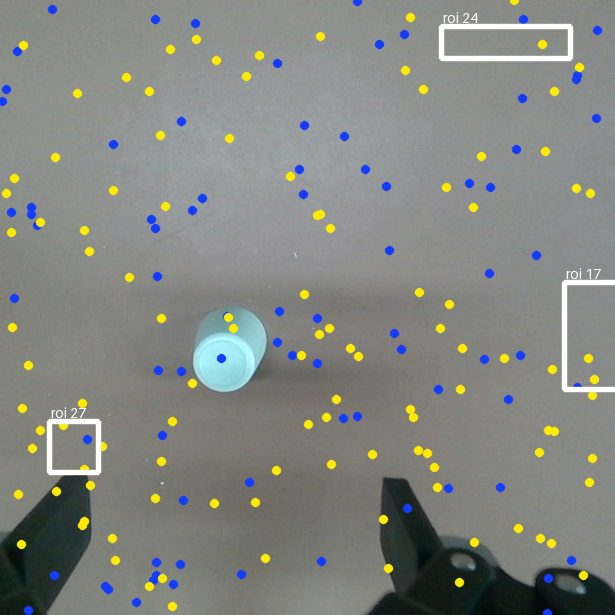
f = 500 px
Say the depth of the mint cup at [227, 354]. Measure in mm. 447 mm
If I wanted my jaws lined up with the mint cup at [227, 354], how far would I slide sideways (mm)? 28 mm left
